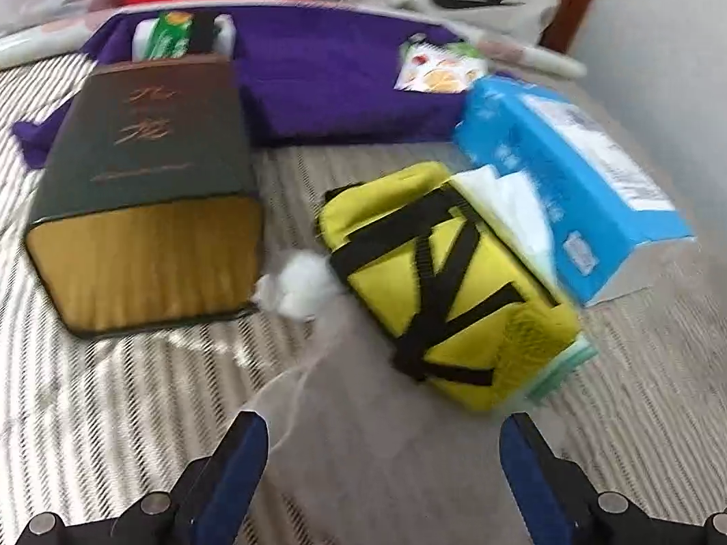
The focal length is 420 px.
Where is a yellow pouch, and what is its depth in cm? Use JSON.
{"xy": [472, 322], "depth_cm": 14.6}
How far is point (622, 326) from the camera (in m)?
0.221
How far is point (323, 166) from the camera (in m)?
0.231
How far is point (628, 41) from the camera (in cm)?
52.9
